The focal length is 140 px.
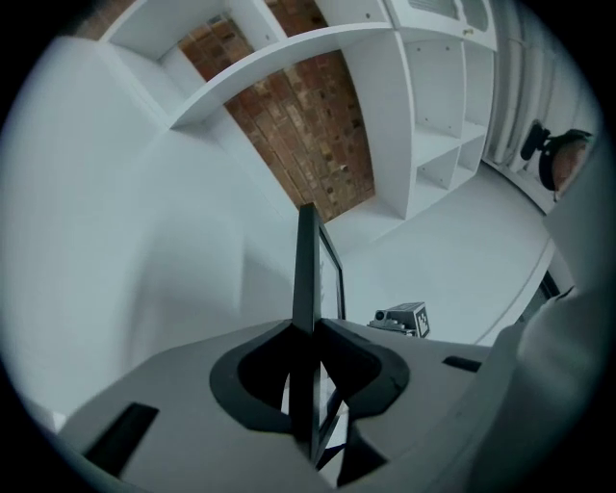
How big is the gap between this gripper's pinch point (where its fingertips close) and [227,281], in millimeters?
130

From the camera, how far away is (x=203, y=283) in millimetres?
137

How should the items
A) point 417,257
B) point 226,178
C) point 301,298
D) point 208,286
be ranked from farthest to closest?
point 417,257, point 226,178, point 208,286, point 301,298

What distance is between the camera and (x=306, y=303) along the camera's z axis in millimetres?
99

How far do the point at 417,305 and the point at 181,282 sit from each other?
34.9cm

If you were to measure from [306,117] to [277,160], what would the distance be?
0.690ft

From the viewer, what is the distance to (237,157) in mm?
427

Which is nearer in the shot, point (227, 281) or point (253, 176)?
point (227, 281)

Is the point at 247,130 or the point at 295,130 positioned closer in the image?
the point at 247,130

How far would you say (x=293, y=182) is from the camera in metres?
0.664

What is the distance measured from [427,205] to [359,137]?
1.546 ft

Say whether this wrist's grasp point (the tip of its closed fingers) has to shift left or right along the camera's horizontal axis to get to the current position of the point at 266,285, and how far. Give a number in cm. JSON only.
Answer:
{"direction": "left", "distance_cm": 8.5}

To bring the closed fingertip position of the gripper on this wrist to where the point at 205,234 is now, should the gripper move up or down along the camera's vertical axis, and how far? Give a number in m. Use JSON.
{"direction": "up", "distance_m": 0.069}

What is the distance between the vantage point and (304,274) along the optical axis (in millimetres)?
107

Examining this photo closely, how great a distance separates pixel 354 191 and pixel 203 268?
33.62 inches

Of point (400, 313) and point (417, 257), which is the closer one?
point (400, 313)

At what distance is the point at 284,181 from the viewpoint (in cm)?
64.7

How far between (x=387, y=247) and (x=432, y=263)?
22.8 centimetres

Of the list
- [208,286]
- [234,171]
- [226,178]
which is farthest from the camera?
[234,171]

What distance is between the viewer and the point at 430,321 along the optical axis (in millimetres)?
588

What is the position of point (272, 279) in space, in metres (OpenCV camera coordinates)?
(-0.071, 0.069, 0.289)

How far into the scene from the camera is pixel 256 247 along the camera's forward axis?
11.61 inches

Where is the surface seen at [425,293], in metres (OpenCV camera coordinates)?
(0.540, 0.216, 0.543)

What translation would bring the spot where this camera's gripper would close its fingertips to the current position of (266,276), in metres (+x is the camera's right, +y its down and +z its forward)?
(-0.088, 0.006, 0.162)

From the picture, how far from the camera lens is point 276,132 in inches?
18.82

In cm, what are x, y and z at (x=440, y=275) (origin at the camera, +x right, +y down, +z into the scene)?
(62.0, 14.0, 53.7)

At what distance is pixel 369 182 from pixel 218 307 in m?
0.922
